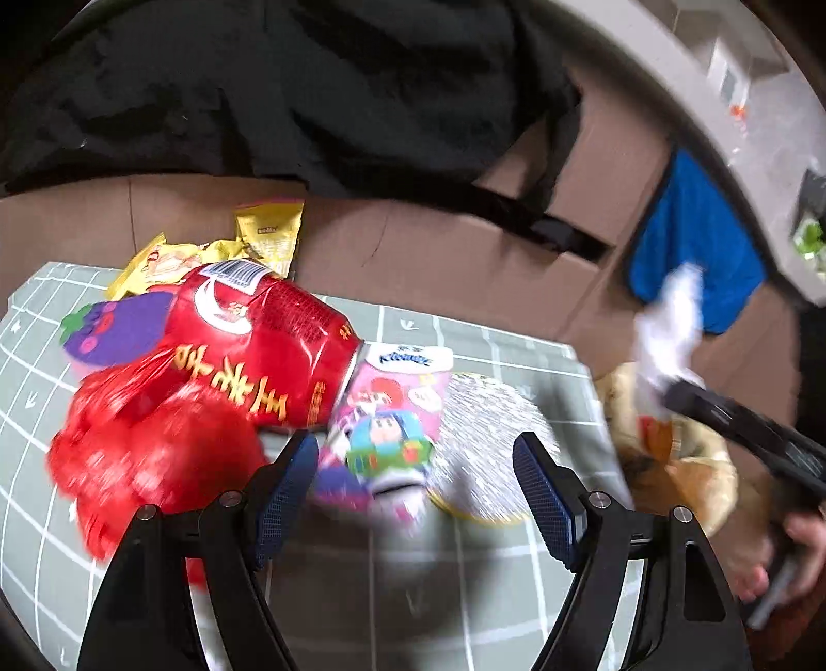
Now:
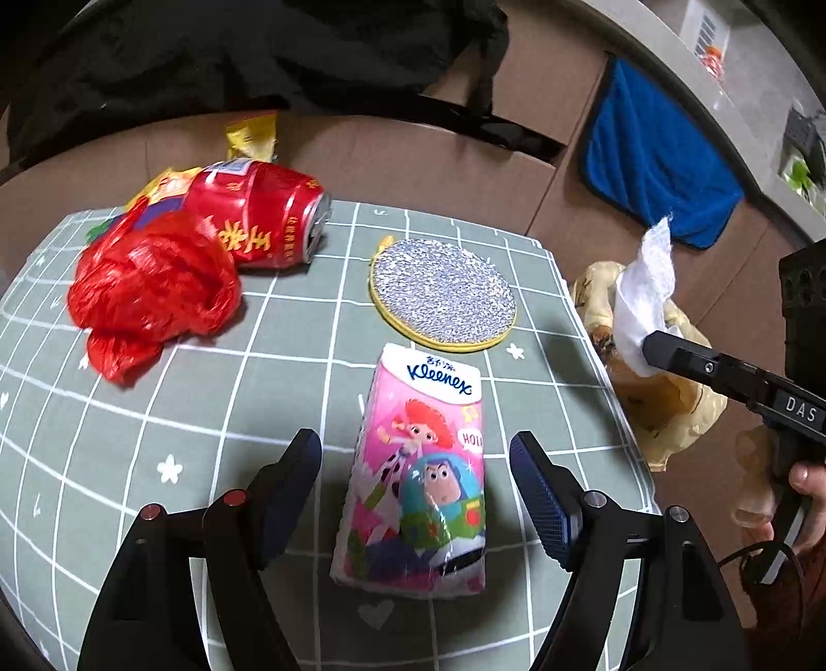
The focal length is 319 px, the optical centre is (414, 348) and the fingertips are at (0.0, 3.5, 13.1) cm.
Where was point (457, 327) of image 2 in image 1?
[493, 494]
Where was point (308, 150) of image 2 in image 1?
[326, 236]
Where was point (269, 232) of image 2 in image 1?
[285, 394]
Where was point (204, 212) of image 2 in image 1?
[196, 339]
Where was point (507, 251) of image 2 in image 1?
[546, 374]
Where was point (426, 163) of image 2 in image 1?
[464, 261]
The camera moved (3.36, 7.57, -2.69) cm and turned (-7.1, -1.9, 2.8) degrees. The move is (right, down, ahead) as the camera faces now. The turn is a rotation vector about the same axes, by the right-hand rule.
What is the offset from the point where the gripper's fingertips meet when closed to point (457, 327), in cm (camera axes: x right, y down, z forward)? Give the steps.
Match in image 1: (493, 494)
Lens distortion: too large to triangulate
Depth ~ 19.8 cm
Right of the camera = (x - centre x) * depth / focal length = (457 - 414) * 19.8 / 319 = 2.7 cm
Down from the camera = (y - centre y) * depth / focal length = (327 - 348) * 19.8 / 319 = -1.3 cm
Offset = (right, down, depth) - fingertips = (2.7, -1.3, 19.8) - (0.0, 3.5, 13.1) = (2.7, -4.8, 6.7) cm
If I closed now, would that point be between the fingertips? no
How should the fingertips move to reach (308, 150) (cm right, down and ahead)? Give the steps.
Match in image 1: (326, 236)
Lens distortion: too large to triangulate
Depth ~ 24.5 cm
Right of the camera ~ -9.9 cm
Down from the camera ~ -18.5 cm
Offset = (right, down, depth) - fingertips = (-9.9, -18.5, 24.5) - (0.0, 3.5, 13.1) = (-9.9, -22.0, 11.4) cm
If I closed now, would that point be between the fingertips? no
